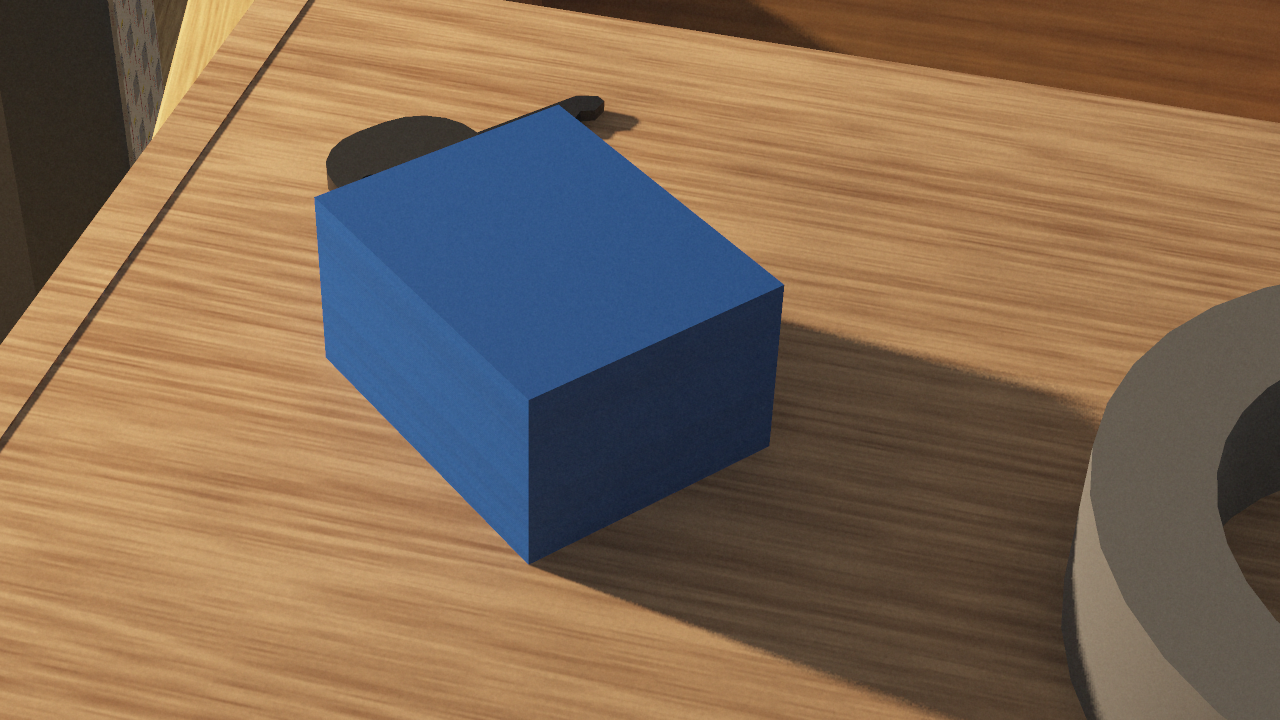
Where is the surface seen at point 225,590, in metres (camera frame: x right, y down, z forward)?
(-0.055, 0.031, 0.302)

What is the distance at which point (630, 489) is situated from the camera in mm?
313

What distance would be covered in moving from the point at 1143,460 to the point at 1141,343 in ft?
0.197

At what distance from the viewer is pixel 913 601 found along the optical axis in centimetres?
30.5

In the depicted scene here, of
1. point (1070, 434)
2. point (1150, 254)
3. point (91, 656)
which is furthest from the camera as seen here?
point (1150, 254)

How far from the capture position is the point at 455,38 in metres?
0.410

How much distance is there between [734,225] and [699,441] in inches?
2.45

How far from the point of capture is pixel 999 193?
14.89 inches

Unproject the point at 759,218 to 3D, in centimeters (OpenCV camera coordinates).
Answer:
(1.9, -2.3, 37.0)

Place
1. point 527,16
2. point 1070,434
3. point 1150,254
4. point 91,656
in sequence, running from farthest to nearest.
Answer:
point 527,16, point 1150,254, point 1070,434, point 91,656

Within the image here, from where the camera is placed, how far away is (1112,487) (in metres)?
0.288

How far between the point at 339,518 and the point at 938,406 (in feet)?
0.294

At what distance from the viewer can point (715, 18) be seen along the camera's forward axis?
52.5 cm

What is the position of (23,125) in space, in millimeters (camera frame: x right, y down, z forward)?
(-495, -188, 1827)

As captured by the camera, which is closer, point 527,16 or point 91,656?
point 91,656

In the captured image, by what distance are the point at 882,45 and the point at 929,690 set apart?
0.254 m

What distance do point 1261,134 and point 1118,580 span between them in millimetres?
145

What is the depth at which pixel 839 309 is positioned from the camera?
35.3 cm

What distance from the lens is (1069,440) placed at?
33.1 cm

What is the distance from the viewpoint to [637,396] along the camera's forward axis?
11.90 inches

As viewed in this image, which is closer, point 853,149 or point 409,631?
point 409,631

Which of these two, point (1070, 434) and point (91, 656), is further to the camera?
point (1070, 434)

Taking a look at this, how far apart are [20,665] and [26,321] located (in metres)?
0.070
